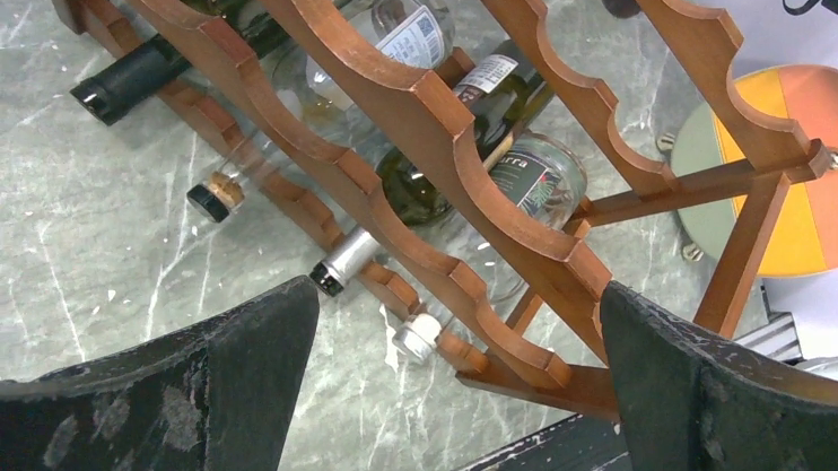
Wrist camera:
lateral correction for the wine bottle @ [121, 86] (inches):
9 left
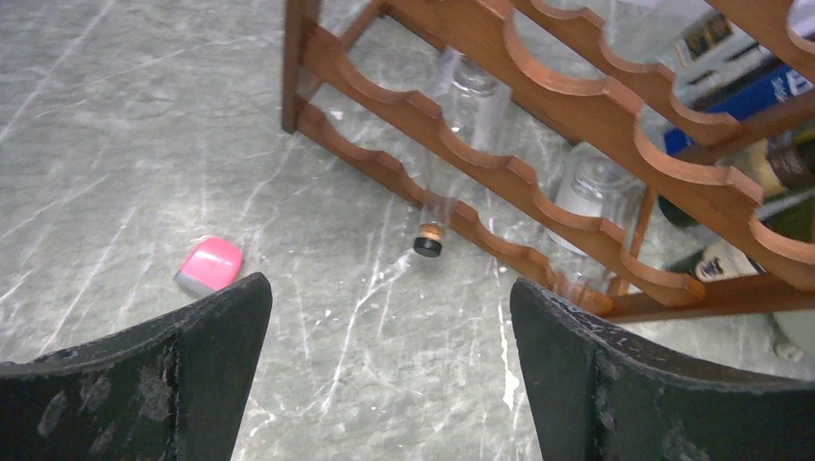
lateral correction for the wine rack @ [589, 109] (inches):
5 right
